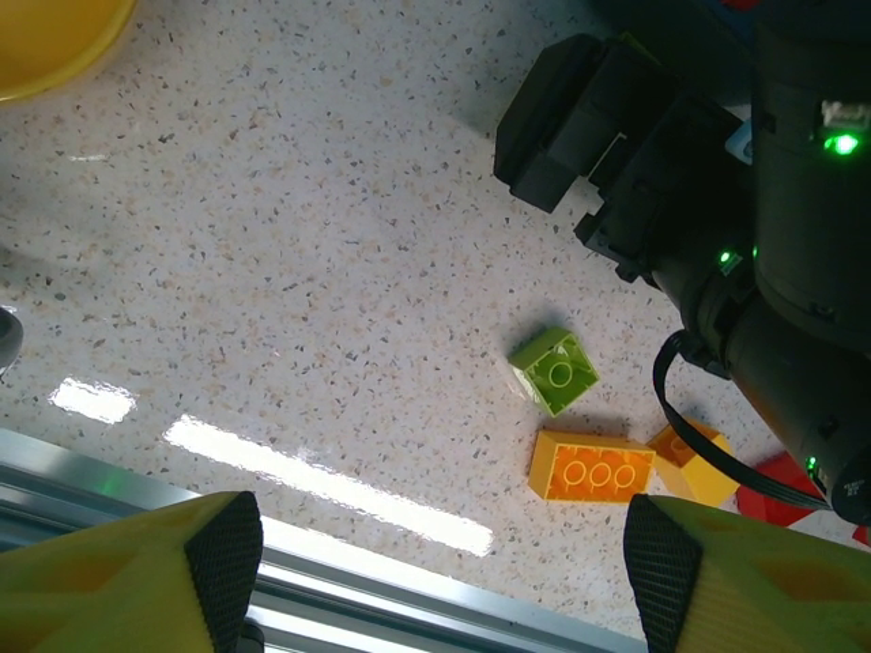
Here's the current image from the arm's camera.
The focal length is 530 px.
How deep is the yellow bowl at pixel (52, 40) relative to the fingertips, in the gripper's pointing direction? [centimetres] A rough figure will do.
Approximately 15 cm.

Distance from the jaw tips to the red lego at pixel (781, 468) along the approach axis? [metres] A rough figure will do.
Approximately 0.19 m.

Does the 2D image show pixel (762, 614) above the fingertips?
No.

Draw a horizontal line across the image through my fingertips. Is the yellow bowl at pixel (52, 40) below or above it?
Above.

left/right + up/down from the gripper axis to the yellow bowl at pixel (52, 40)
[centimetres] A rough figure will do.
14 cm to the left and 8 cm up.

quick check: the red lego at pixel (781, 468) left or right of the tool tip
Right.

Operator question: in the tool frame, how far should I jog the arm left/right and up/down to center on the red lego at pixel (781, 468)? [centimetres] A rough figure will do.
22 cm to the right and 16 cm down.

